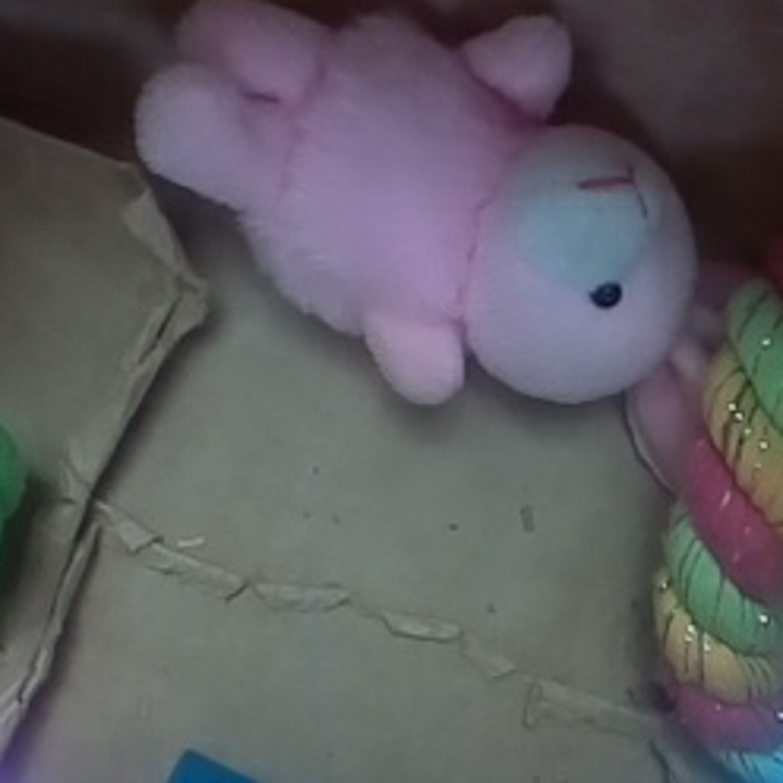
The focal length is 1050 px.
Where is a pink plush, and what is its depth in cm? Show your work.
Position in the image: (393, 168)
Edges: (202, 194), (687, 221)
Size in pixels = √((687 − 202)² + (221 − 194)²) = 486 px
Real size ≈ 6.6 cm
Distance = focal length × real size ÷ size in pixels = 1050 × 6.6 ÷ 486 = 14.3 cm
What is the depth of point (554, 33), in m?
0.137
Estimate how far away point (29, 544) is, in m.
0.162
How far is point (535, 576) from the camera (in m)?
0.174
